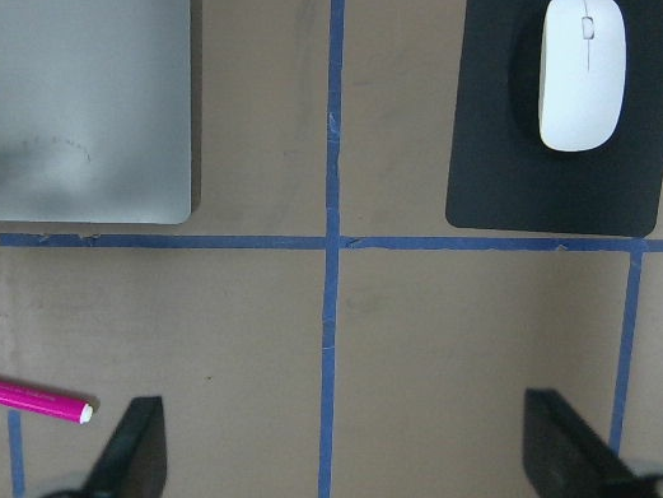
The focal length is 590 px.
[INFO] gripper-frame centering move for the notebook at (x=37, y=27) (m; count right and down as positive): -0.19, -0.15
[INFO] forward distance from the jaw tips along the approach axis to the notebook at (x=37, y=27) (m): 0.27
